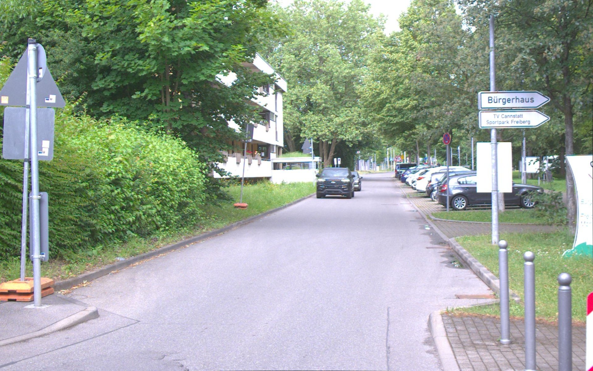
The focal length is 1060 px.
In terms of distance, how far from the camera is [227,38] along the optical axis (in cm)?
2816

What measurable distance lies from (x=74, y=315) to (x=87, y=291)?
303 centimetres

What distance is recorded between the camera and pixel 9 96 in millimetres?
14224

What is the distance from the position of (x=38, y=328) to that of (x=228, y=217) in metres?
21.0

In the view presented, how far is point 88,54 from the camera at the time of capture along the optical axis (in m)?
27.7

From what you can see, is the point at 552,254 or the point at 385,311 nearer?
the point at 385,311

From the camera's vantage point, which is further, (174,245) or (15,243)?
(174,245)

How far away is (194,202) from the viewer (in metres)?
24.2

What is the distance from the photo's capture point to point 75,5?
28280 millimetres

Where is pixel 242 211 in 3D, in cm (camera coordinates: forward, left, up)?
(3531, 172, -98)

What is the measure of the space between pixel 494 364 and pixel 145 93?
72.3 ft

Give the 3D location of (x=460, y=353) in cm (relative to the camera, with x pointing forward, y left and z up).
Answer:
(923, -145, -148)

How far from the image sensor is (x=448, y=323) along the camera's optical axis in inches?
419

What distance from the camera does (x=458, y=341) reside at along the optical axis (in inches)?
385

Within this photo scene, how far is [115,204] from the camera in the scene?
59.9 feet

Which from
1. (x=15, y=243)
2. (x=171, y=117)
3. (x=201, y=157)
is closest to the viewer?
(x=15, y=243)

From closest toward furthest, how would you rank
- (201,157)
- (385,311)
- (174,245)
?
(385,311) → (174,245) → (201,157)

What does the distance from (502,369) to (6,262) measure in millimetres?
7735

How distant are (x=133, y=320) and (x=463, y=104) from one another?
977 inches

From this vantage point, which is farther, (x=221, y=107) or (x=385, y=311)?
(x=221, y=107)

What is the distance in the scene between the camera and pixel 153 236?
20.7 m

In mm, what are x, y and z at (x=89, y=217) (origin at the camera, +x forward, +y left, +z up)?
(16610, 3225, -564)

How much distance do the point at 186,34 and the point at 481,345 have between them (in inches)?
748
